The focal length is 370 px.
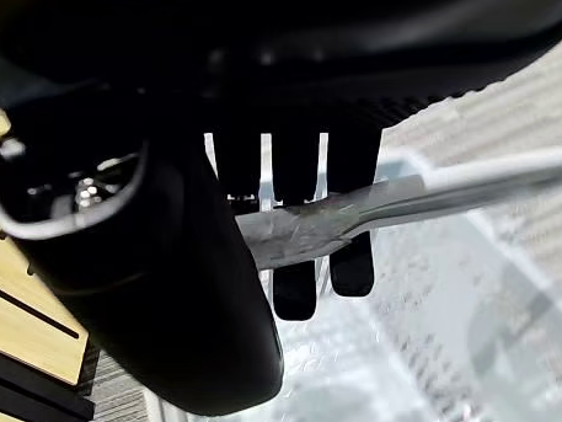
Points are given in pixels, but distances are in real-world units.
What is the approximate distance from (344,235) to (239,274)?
0.054 meters

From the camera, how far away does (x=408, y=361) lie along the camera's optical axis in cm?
37.1

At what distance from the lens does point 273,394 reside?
3.44 inches

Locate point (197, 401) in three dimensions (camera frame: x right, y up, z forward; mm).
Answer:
(-18, -41, 76)

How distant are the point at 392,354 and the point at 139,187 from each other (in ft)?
1.307

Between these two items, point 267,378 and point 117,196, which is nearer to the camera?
point 117,196

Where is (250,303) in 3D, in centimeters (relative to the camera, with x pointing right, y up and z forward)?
(-0.6, -1.8, 7.1)

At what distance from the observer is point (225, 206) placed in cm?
6.7

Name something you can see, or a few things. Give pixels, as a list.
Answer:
- basket (431, 406)

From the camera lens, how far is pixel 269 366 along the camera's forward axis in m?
0.080

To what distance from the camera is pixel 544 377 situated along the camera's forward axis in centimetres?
24.2

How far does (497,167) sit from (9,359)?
868 millimetres

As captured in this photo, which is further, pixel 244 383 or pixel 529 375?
pixel 529 375

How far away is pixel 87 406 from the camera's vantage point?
78.7 centimetres

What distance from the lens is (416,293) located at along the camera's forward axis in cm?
33.9

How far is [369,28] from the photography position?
51 mm

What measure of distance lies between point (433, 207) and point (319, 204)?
3.7cm

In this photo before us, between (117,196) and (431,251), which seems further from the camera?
(431,251)
